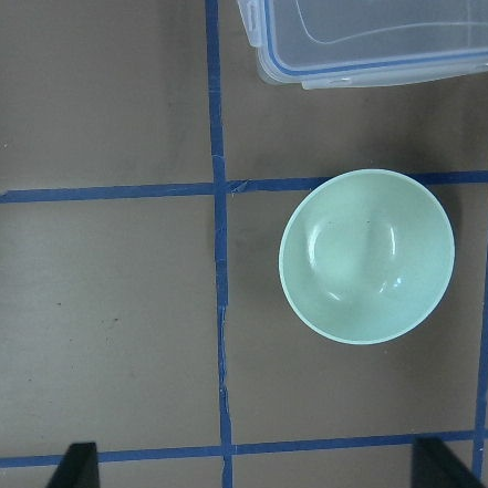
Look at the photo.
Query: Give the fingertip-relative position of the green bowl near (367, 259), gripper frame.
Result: right by 4.8 inches, up by 1.2 inches, forward by 11.5 inches
